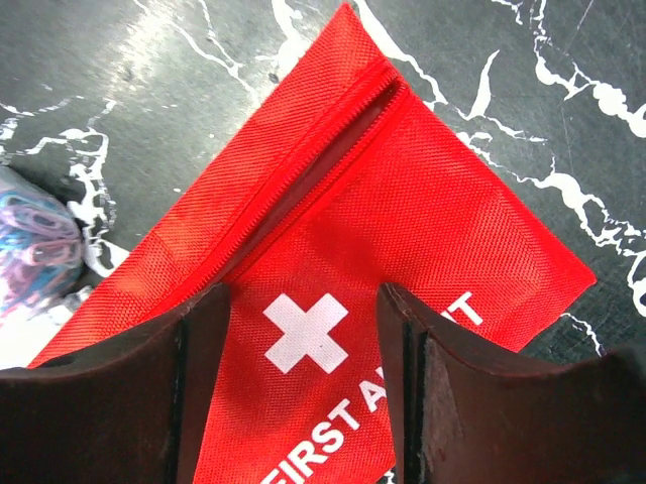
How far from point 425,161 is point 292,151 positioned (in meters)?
0.048

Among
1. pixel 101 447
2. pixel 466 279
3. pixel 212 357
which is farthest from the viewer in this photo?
pixel 466 279

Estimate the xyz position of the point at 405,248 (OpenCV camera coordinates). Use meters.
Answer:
(0.030, 0.001, 0.149)

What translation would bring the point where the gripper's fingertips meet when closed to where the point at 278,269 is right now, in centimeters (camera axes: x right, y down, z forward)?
(-0.9, -0.8, 0.2)

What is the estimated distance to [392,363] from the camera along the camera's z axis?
11.8cm

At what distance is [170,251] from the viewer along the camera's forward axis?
14.5cm

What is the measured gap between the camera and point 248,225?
143 millimetres

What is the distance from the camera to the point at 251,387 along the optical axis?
0.159m

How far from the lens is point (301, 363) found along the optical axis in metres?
0.158

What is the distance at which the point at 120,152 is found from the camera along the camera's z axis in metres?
0.146

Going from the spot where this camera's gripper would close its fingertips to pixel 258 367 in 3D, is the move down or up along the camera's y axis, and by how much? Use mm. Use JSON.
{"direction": "down", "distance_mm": 32}

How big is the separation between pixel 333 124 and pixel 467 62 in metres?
0.052

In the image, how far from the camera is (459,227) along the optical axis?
0.483 ft

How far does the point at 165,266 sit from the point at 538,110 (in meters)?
0.147

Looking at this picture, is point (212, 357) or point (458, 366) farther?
point (212, 357)

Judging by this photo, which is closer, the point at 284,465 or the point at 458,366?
the point at 458,366

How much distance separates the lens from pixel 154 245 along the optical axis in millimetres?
146

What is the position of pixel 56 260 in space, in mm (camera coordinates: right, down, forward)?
(-95, 5, 140)

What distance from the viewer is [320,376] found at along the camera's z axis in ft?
0.520

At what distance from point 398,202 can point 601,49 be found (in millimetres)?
87

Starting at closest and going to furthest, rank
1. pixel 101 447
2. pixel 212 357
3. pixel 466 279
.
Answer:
1. pixel 101 447
2. pixel 212 357
3. pixel 466 279

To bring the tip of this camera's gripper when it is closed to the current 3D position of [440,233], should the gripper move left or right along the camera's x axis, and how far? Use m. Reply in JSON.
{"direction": "right", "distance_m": 0.052}

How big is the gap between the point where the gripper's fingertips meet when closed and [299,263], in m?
0.010

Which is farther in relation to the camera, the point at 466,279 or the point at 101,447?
the point at 466,279

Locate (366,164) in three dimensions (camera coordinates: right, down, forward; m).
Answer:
(0.015, -0.029, 0.143)

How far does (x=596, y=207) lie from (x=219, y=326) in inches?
5.81

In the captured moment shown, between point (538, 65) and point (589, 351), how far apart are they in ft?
0.394
